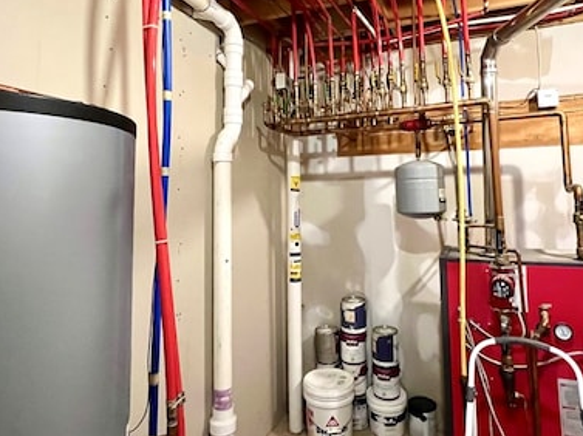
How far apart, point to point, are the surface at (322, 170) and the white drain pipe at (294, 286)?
They're about 0.68 meters apart.

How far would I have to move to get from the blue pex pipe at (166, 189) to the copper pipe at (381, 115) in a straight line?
Roughly 1.11 meters in a straight line.

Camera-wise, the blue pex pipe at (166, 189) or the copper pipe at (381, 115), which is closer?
the blue pex pipe

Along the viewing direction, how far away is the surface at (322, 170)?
I'd say 2.66 meters.

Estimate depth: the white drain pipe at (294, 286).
2.37 meters or so.

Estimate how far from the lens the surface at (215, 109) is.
I'd estimate 2.05 meters.

